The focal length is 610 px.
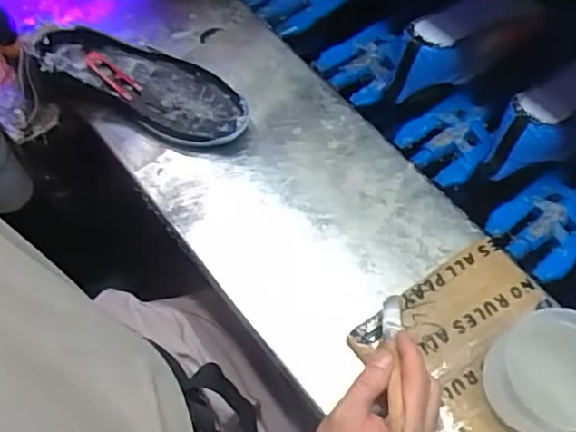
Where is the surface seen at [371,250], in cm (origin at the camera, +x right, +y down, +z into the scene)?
(8.3, 3.4, 60.8)

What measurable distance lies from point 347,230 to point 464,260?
0.382 feet

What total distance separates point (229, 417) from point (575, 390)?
0.323 m

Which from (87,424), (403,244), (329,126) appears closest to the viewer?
(87,424)

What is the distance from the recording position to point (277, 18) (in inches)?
31.29

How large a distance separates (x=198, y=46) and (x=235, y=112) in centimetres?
11.9

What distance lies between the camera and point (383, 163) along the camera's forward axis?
64.7 cm

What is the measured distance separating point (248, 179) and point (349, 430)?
0.280 meters

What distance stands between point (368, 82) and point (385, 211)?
19.9 centimetres

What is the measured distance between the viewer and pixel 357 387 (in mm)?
471

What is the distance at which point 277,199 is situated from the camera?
2.069ft

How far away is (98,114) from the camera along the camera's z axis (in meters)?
0.674

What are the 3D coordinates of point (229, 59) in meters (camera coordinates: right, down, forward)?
(-0.066, -0.179, 0.703)

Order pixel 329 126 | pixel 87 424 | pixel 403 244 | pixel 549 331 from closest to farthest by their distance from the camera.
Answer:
pixel 87 424 < pixel 549 331 < pixel 403 244 < pixel 329 126

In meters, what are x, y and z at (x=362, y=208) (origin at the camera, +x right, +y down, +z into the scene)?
(0.075, -0.008, 0.623)

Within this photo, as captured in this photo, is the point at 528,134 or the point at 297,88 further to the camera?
the point at 297,88

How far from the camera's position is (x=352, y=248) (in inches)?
24.06

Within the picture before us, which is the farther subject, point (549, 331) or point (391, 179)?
point (391, 179)

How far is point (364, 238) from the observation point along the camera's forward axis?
2.011ft

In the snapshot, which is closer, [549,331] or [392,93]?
[549,331]

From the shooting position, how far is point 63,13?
2.475 feet

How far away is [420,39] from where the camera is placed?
662 mm

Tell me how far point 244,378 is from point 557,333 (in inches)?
13.15
